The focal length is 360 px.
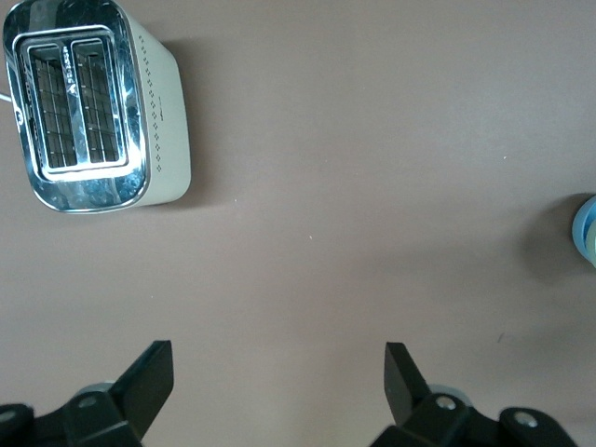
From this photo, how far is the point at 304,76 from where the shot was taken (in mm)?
574

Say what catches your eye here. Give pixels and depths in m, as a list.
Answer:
- toaster (88, 102): 0.444 m

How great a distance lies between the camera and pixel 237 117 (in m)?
0.586

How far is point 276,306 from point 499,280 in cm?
38.0

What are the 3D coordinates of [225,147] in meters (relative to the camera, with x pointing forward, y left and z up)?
(0.593, 0.123, 0.131)

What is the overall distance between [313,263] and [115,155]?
13.23 inches

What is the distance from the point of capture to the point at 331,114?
57.9 centimetres

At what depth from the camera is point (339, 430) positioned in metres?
0.646

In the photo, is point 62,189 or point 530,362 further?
point 530,362

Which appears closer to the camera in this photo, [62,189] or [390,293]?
[62,189]

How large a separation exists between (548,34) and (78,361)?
0.959 m

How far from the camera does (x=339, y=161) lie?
0.588 m

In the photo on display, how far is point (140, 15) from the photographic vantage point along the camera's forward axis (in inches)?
22.49

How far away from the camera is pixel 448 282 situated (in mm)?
606

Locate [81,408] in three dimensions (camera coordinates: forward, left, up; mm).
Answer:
(102, 63, -52)

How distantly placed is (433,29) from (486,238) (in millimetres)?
345

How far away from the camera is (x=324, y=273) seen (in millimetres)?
612

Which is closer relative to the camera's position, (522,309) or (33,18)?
(33,18)
